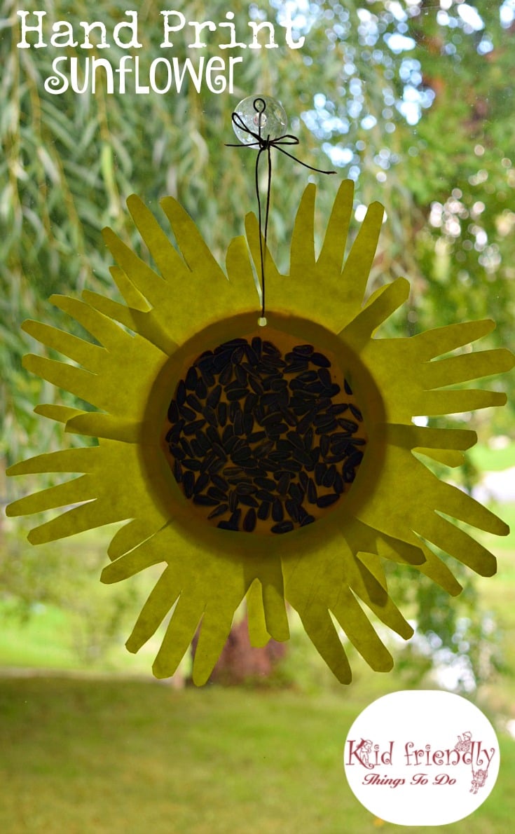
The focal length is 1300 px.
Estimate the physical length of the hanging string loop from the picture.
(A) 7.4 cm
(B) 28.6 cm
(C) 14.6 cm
(C)
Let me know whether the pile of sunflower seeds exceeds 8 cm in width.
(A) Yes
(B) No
(A)
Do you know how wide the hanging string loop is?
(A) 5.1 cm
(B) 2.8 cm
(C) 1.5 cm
(A)
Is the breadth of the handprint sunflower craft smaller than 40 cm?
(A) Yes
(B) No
(A)
